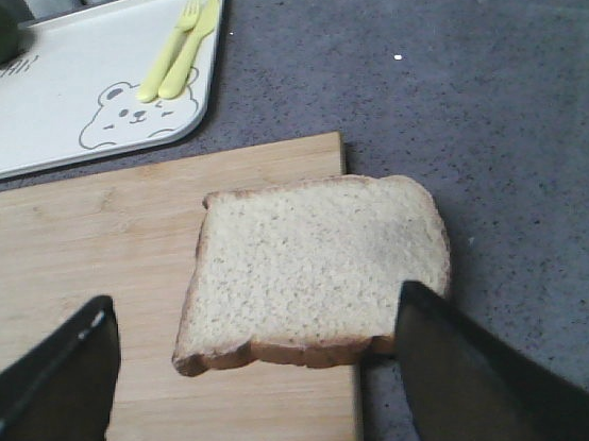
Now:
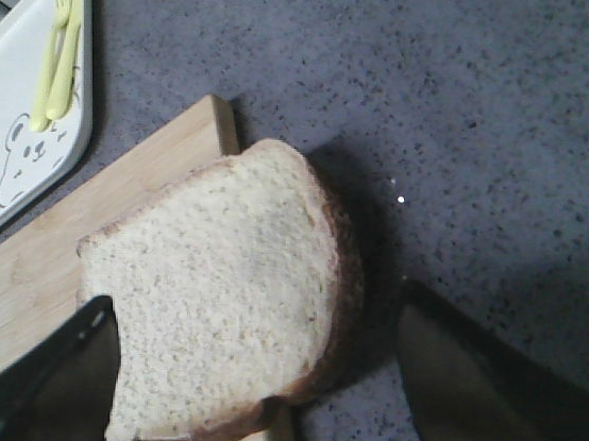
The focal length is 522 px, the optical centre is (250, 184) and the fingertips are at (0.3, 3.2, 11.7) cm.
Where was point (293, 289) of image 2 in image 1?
[409, 275]
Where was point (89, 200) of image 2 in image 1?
[202, 169]
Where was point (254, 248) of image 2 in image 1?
[379, 241]
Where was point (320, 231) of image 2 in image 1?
[437, 245]
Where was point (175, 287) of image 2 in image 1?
[303, 249]
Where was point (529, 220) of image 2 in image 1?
[565, 289]
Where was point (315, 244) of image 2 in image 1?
[431, 252]
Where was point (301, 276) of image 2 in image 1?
[417, 269]
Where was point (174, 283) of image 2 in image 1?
[302, 246]
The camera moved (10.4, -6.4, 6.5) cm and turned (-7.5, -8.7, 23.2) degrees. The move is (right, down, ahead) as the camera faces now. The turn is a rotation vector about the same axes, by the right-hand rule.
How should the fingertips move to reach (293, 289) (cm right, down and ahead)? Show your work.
In image 1: (409, 275)
Lens distortion: small
Corrected for the turn = (409, 275) rotated by (7.5, 8.7, -23.2) degrees = (508, 121)
Shift in x = 508 − 293 = 215 px
Pixels from centre = 508 − 250 = 258 px
Depth = (focal length × move right − pixels from centre × move ahead) ÷ shift = (522 × 10.4 − 258 × 6.5) ÷ 215 = (5428.8 − 1677) ÷ 215 = 3751.8 ÷ 215 = 17.5 cm
Right of the camera = (x − centre x) × depth ÷ focal length = (293 − 250) × 17.5 ÷ 522 = 1.4 cm
Down from the camera = (y − centre y) × depth ÷ focal length = (289 − 184) × 17.5 ÷ 522 = 3.5 cm
Offset = (right, down, depth) − fingertips = (1.4, 3.5, 17.5) − (0.3, 3.2, 11.7) = (1.1, 0.3, 5.8) cm
Would closing now pinch that exact spot? no
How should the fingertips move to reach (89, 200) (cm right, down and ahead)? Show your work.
In image 1: (202, 169)
Lens distortion: small
Corrected for the turn = (202, 169) rotated by (7.5, 8.7, -23.2) degrees = (263, 106)
Shift in x = 263 − 89 = 174 px
Pixels from centre = 263 − 250 = 13 px
Depth = (focal length × move right − pixels from centre × move ahead) ÷ shift = (522 × 10.4 − 13 × 6.5) ÷ 174 = (5428.8 − 84.5) ÷ 174 = 5344.3 ÷ 174 = 30.7 cm
Right of the camera = (x − centre x) × depth ÷ focal length = (89 − 250) × 30.7 ÷ 522 = -9.5 cm
Down from the camera = (y − centre y) × depth ÷ focal length = (200 − 184) × 30.7 ÷ 522 = 0.9 cm
Offset = (right, down, depth) − fingertips = (-9.5, 0.9, 30.7) − (0.3, 3.2, 11.7) = (-9.8, -2.3, 19.0) cm
Would closing now pinch that exact spot? no
